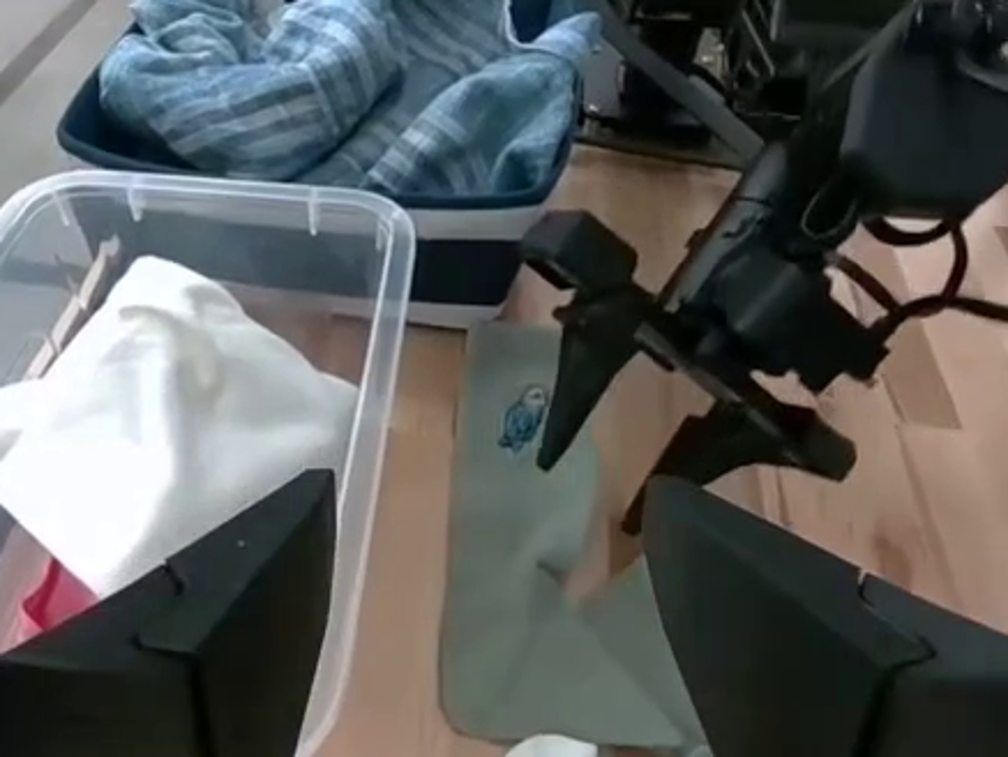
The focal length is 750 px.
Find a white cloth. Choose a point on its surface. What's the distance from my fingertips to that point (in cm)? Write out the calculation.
Where the fingertips would meet: at (506, 519), depth ≈ 11.0 cm
White cloth: at (178, 416), depth ≈ 26.2 cm
Forward = object depth − fingertip depth = 26.2 − 11.0 = 15.2 cm
Right of the fingertips ≈ -10.1 cm
Down from the fingertips ≈ -0.9 cm
Straight-line distance = √(forward² + right² + down²) = √(15.2² + (-10.1)² + (-0.9)²) = 18.3 cm
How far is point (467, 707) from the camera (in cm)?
34.8
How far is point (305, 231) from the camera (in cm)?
36.7
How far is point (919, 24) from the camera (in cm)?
26.0
